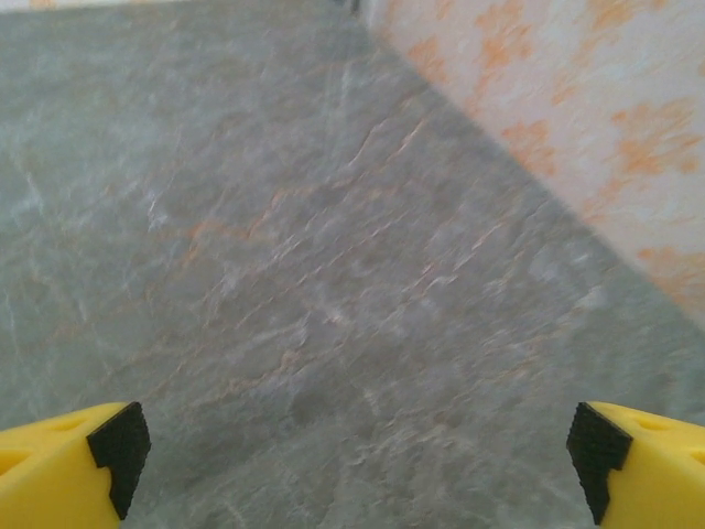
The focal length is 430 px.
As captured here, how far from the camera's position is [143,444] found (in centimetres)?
9.3

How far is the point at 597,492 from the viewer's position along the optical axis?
8.5cm

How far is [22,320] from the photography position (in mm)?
174

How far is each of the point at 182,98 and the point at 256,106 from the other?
4.7cm

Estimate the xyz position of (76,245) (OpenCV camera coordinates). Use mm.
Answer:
(-131, -7, 199)

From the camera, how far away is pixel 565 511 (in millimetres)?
157

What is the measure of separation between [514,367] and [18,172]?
26.5 centimetres

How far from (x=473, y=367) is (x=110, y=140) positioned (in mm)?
232

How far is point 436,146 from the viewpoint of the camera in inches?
11.22

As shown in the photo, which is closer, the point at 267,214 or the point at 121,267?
the point at 121,267

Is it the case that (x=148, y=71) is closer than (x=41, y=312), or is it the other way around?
(x=41, y=312)

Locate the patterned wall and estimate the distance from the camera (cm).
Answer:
(573, 121), 29.4 cm

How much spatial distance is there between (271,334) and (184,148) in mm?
133

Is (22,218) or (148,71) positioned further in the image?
(148,71)

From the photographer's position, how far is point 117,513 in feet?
0.275

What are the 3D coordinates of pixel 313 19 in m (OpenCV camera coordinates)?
(-0.038, -0.213, 0.377)

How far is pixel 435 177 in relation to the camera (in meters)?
0.264

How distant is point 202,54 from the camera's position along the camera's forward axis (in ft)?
1.036
